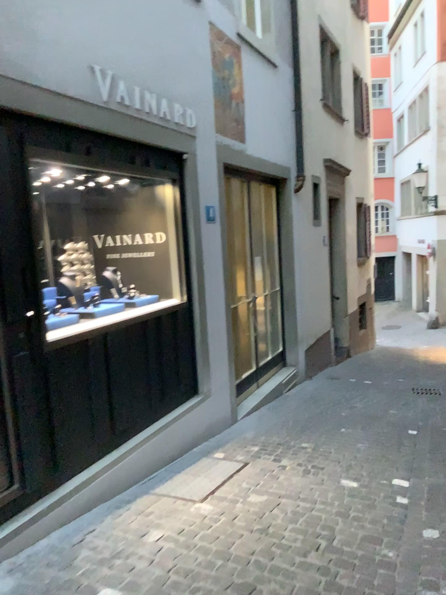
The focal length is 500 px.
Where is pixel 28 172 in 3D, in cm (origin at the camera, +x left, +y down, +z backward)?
(105, -64, -268)

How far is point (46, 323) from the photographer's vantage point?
312cm

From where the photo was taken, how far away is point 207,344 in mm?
4504

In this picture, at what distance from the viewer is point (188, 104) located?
4191 mm

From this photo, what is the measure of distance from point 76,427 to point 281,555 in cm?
139

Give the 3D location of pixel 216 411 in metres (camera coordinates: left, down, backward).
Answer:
(0.06, 1.13, -4.67)

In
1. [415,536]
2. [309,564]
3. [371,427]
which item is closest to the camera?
[309,564]

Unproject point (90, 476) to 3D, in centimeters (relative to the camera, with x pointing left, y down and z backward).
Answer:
(81, 115, -307)

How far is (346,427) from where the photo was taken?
15.9 ft

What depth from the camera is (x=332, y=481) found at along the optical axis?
3.49 m

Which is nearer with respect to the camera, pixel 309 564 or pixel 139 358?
pixel 309 564

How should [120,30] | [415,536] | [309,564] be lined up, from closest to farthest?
[309,564], [415,536], [120,30]

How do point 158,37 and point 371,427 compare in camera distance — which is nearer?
point 158,37

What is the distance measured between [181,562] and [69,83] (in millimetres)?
2644

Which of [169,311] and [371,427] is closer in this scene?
[169,311]

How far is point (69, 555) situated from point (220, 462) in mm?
1600

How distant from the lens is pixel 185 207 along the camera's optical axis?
426cm

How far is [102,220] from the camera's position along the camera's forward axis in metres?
4.53

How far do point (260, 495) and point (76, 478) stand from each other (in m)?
1.17

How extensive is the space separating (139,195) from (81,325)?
61.7 inches

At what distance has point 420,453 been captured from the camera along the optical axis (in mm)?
4176

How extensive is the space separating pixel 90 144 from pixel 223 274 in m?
1.97

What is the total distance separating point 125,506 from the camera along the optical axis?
3.04 metres
